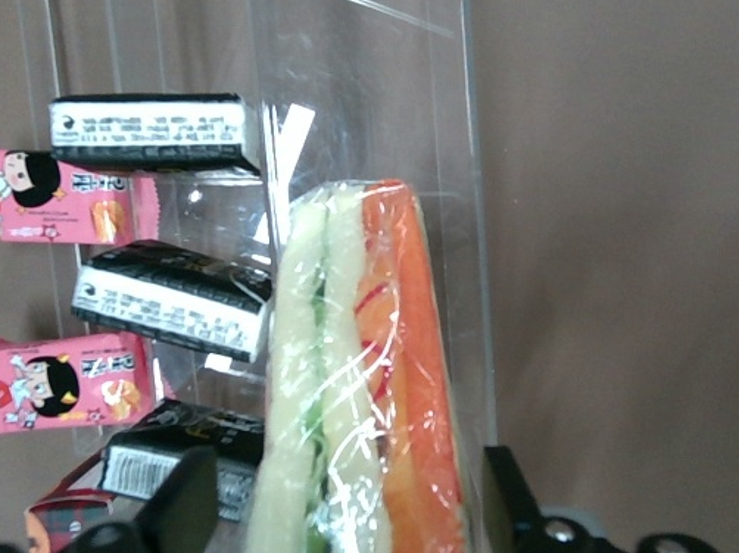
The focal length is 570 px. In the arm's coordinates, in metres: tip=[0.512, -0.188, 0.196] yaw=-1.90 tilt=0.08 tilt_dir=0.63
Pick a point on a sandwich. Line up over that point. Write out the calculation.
Sandwich: at (355, 400)
Spot straight below the gripper: (353, 461)
Gap right in the picture ≈ 0.002 m
Gap up in the picture ≈ 0.021 m
Picture right, in the arm's axes = (cos(yaw), sin(yaw)) = (cos(-1.90), sin(-1.90)) = (-0.323, -0.946)
Picture up, in the arm's axes = (-sin(yaw), cos(yaw)) = (0.946, -0.323)
Move = gap right · picture right + gap up · picture up = 0.002 · (-0.323, -0.946) + 0.021 · (0.946, -0.323) = (0.019, -0.009) m
Target = tip + move = (0.512, -0.188) + (0.019, -0.009) = (0.531, -0.197) m
Distance to move = √(0.019² + (-0.009)²) = 0.021 m
Lined up before moving (within 0.02 m)? 0.021 ≥ 0.02, so no
